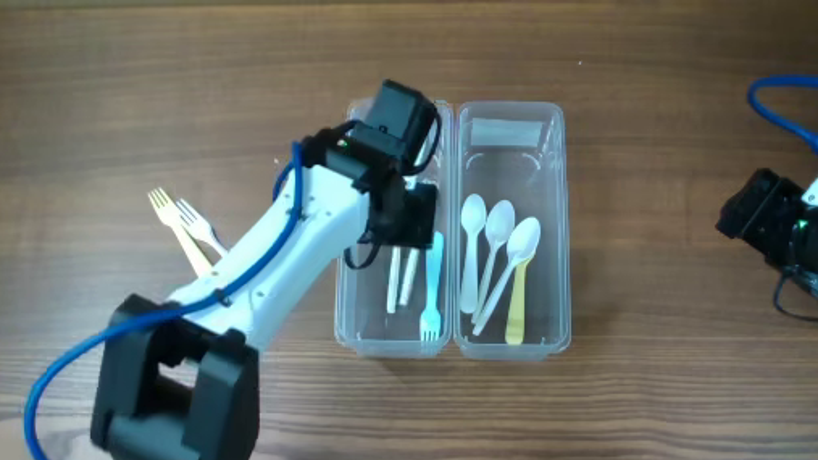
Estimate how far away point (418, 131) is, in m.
0.672
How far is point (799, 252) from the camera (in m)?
0.616
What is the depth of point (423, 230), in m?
0.758
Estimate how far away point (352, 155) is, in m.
0.584
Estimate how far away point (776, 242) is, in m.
0.654
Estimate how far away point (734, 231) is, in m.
0.684
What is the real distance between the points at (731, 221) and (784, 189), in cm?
5.3
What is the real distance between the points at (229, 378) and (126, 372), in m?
0.071
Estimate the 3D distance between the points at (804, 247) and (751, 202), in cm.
8.2
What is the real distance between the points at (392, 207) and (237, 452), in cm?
25.1
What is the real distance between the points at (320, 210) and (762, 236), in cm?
39.4
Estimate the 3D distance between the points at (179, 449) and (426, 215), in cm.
37.9
